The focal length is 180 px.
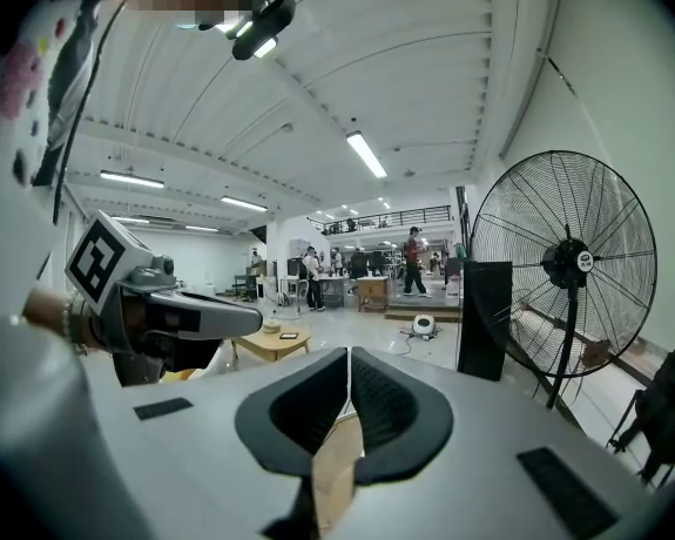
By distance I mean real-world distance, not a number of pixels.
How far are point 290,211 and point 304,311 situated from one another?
2941mm

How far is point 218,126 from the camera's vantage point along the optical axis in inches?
65.70

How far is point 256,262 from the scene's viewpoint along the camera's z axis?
5800 mm

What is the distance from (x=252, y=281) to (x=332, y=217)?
11.259 ft

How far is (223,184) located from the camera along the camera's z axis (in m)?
3.364

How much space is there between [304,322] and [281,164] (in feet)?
9.893

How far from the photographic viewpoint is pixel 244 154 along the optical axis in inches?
94.44

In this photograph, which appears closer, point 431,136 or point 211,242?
point 431,136

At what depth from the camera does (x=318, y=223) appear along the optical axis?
211.38 inches

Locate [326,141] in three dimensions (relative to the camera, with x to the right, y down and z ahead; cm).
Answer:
(-18.2, -189.0, 226.7)

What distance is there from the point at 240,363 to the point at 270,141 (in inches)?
117.67

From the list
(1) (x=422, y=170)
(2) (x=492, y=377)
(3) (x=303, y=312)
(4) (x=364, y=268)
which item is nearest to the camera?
(2) (x=492, y=377)

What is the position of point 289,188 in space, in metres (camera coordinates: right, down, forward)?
(-1.139, -1.886, 3.856)

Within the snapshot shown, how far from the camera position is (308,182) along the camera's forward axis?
11.937ft

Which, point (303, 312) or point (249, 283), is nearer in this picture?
point (303, 312)

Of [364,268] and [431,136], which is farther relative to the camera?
[364,268]

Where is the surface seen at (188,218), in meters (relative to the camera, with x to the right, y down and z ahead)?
(-4.977, -1.635, 4.869)

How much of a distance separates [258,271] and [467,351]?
5.934 m

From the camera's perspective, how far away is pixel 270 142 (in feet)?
7.209

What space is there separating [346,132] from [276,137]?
0.999m

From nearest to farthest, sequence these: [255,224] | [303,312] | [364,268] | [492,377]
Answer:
[492,377], [303,312], [364,268], [255,224]

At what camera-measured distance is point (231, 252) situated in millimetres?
6197

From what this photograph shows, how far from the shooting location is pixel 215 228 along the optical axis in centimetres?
548.4
